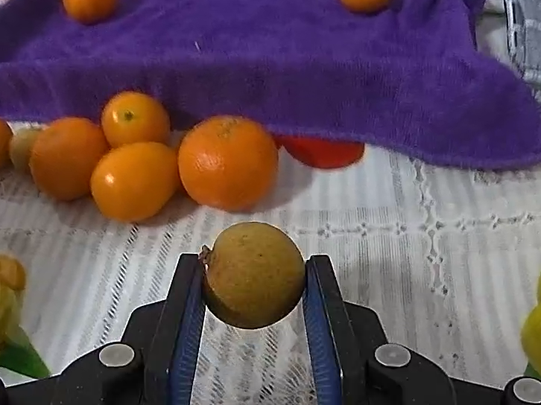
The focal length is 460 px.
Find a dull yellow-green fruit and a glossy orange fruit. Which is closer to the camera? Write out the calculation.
Dull yellow-green fruit: pixel (255, 264), depth ≈ 10.5 cm
Glossy orange fruit: pixel (226, 157), depth ≈ 17.7 cm
Compare the depths: 10.5 < 17.7
Closer: dull yellow-green fruit
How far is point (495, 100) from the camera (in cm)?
17.4
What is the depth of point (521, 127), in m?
0.18
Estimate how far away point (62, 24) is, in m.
0.34
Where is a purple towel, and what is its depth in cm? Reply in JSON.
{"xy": [226, 22], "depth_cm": 29.7}
